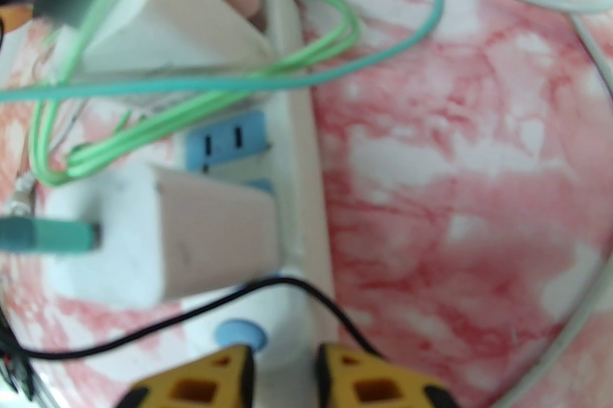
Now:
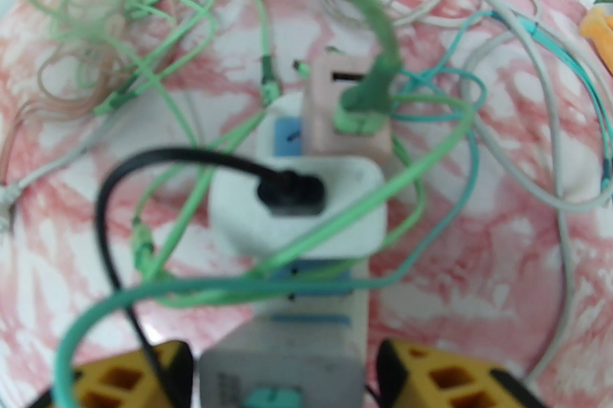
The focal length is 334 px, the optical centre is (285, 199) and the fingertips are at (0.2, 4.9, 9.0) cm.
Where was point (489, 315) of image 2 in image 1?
[523, 168]
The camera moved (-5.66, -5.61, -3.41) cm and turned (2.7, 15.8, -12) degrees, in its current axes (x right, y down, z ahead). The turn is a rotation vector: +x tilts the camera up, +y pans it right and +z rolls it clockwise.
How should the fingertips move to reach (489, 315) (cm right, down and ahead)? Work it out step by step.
In image 1: (523, 168)
Lens distortion: too large to triangulate
Depth ≈ 14.9 cm
Right of the camera ≈ 11.4 cm
Down from the camera ≈ 6.5 cm
From the fingertips = (right, down, depth) − fingertips = (11.4, 6.5, 14.9) − (0.2, 4.9, 9.0) = (11.2, 1.6, 5.9) cm
Between the fingers? no
